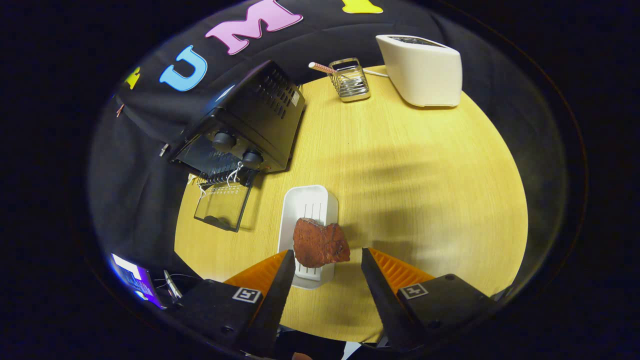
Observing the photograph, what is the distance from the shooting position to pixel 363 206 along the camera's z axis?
24.4cm

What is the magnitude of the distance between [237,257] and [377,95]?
549mm

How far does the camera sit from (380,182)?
0.246 metres

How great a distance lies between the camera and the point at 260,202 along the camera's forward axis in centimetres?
33.2

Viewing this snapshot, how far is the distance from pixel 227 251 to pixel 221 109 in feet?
1.182

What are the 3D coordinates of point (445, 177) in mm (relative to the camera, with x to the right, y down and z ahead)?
(187, -16, 203)

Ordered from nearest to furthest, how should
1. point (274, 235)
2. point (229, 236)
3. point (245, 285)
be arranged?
1. point (245, 285)
2. point (274, 235)
3. point (229, 236)

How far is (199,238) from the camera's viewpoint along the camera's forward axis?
0.405 metres

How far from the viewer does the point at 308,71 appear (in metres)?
0.500

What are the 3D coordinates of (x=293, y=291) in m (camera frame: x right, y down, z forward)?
(-0.056, 0.213, 0.228)

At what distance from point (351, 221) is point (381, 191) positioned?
7.0cm

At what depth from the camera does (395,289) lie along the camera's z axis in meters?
0.070

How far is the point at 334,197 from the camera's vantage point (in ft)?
0.815

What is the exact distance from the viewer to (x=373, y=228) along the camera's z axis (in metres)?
0.225

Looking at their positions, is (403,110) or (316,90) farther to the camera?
(316,90)

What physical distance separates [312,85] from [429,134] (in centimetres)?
42.4

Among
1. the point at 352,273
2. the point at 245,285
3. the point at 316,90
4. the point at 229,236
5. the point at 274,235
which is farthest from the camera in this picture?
the point at 316,90

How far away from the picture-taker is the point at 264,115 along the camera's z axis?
0.829ft

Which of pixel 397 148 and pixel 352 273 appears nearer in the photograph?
pixel 352 273

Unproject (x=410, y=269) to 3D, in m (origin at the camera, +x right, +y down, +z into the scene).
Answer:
(0.061, 0.068, 0.091)

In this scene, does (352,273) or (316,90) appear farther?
(316,90)

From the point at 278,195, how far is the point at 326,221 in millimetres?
141

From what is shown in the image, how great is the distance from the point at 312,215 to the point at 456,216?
0.229 metres
